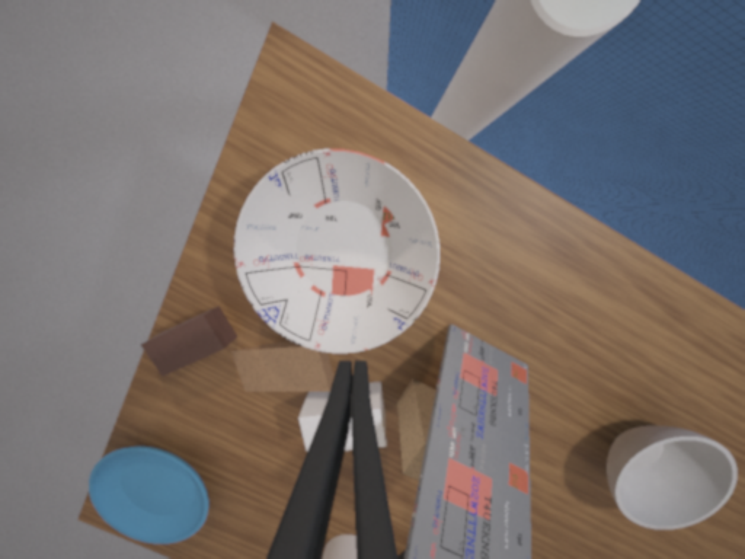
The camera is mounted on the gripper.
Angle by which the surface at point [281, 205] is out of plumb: 35 degrees
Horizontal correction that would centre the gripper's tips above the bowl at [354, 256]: 0.04 meters
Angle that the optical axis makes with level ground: 76 degrees
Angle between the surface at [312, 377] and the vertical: 75 degrees
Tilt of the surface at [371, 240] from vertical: 90 degrees
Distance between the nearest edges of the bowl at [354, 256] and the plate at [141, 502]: 0.22 meters
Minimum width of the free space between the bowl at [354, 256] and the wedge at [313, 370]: 0.02 meters
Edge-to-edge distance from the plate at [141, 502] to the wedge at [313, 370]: 0.11 meters
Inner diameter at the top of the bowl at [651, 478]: 0.10 meters
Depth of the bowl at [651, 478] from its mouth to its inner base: 0.04 meters
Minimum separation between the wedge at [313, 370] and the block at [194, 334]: 0.01 meters
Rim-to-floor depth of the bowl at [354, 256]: 0.05 meters
